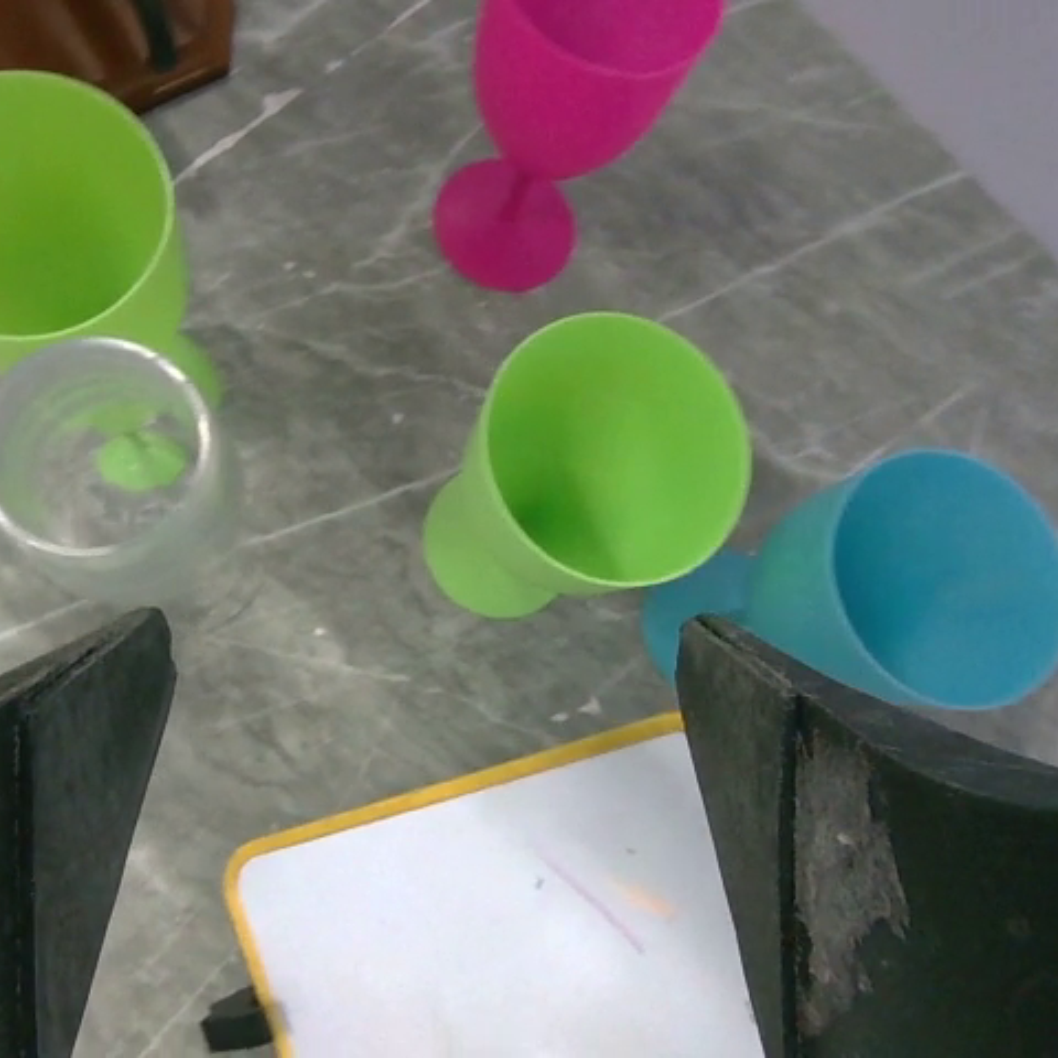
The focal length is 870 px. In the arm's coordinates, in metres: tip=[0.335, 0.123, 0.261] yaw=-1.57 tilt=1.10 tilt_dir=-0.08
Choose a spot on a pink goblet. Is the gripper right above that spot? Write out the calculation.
Pink goblet: at (576, 76)
Where the gripper would land: (365, 675)
Offset right in the image ≈ 0.057 m
Offset up in the image ≈ 0.190 m
Image right, in the arm's axes = (cos(yaw), sin(yaw)) = (cos(-1.57), sin(-1.57)) = (0.001, -1.000)
Image up, in the arm's axes = (-sin(yaw), cos(yaw)) = (1.000, 0.001)
Move = offset right × image right + offset up × image up = 0.057 × (0.001, -1.000) + 0.190 × (1.000, 0.001) = (0.190, -0.057) m
Target = tip + move = (0.335, 0.123) + (0.190, -0.057) = (0.525, 0.066) m
Length of the move = √(0.190² + (-0.057)²) = 0.198 m
Lined up (within 0.02 m)? 0.198 ≥ 0.02, so no
